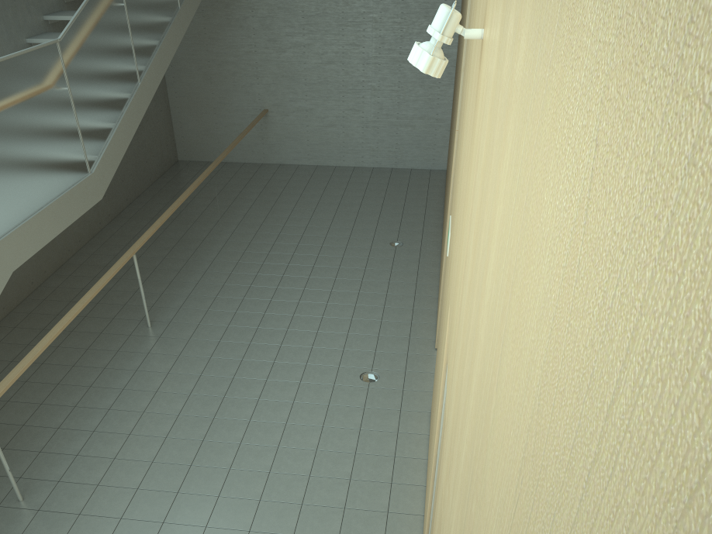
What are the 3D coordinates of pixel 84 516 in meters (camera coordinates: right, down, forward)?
(-2.00, 1.77, 4.51)

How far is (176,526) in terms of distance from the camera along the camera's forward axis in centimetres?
442

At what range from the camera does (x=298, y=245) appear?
9.11 m

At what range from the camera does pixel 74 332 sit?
7.00 meters

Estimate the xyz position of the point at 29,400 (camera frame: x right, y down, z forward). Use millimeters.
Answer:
(-2979, 1174, 5863)

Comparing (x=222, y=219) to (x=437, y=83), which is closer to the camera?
(x=222, y=219)

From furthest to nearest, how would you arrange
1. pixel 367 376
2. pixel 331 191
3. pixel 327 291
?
pixel 331 191, pixel 327 291, pixel 367 376

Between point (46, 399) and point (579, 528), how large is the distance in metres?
6.36

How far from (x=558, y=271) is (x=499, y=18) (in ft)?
3.68

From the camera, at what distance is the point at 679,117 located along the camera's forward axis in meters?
0.29

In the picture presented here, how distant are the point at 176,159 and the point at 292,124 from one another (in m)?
2.17

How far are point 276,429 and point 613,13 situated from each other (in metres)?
5.33

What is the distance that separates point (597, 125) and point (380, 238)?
8904mm

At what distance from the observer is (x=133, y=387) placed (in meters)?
6.06

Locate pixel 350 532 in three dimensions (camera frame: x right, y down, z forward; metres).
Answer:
(-0.03, 1.84, 4.39)

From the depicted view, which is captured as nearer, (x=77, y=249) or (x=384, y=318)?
(x=384, y=318)

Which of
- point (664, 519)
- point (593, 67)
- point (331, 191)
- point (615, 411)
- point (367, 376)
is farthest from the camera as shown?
point (331, 191)

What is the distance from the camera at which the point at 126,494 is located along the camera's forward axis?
472cm

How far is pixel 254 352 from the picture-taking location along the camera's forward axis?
21.8 ft

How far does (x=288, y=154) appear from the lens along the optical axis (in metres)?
12.3

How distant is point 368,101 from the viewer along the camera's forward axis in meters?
11.8

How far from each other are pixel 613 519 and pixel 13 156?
219 inches

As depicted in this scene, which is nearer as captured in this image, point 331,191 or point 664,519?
point 664,519
